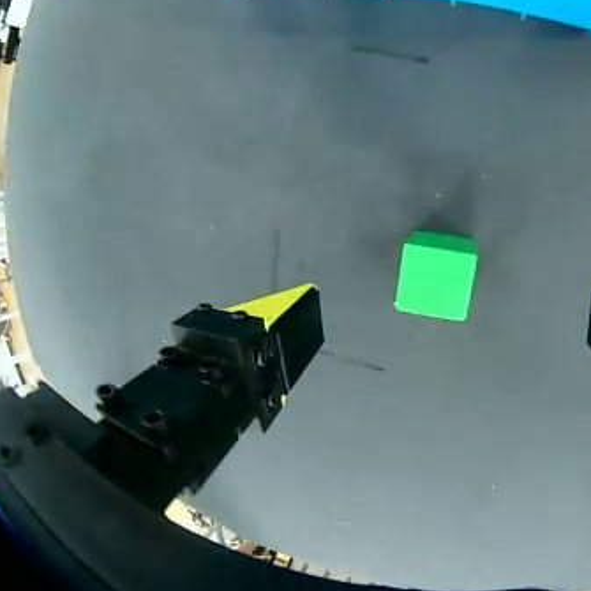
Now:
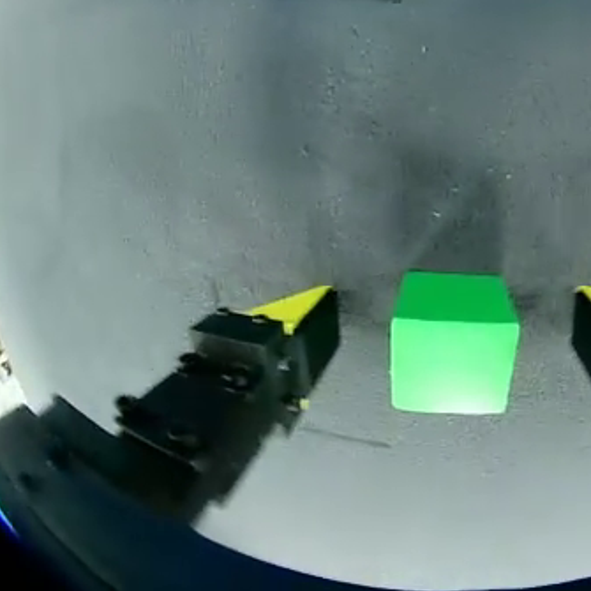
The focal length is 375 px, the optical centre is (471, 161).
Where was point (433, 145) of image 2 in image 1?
[439, 154]
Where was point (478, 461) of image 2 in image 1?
[449, 395]
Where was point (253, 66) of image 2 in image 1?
[328, 92]
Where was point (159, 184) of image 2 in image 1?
[245, 162]
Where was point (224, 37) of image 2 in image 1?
[308, 70]
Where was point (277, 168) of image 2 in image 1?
[339, 159]
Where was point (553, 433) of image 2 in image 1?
[506, 376]
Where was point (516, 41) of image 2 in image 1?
[496, 94]
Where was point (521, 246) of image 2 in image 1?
[489, 223]
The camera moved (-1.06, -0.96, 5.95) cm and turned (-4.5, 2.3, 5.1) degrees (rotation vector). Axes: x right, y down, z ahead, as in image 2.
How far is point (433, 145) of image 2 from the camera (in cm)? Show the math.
In image 1: (439, 154)
Lens distortion: small
Corrected for the turn = (439, 154) rotated by (4.5, -2.3, -5.1) degrees = (422, 128)
Parallax in y = 128 - 145 = -17 px
Pixels from centre = 128 - 161 = -33 px
Depth = (focal length × move down - pixels from centre × move ahead) / parallax = (375 × (-0.96) - (-33) × 5.95) / (-17) = (-360 - (-196.35)) / (-17) = -163.65 / (-17) = 9.6 cm
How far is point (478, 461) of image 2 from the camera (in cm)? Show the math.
In image 1: (449, 395)
Lens distortion: too large to triangulate
Estimated depth ≈ 10.8 cm
